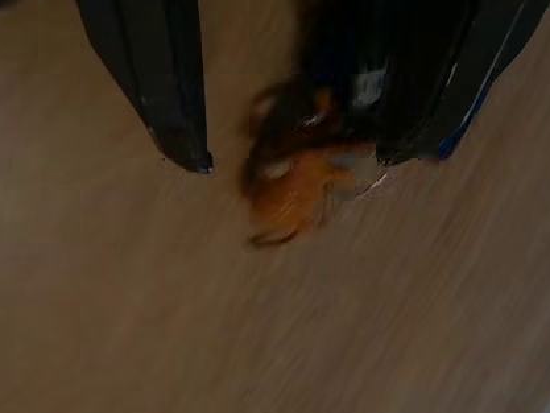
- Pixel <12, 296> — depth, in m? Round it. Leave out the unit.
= 0.11
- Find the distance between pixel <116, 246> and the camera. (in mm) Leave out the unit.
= 120
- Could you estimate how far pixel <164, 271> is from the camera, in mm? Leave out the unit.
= 131
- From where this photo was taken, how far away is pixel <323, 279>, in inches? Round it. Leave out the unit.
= 7
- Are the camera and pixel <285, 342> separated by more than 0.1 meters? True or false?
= true
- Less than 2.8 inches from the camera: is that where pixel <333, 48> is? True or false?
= false
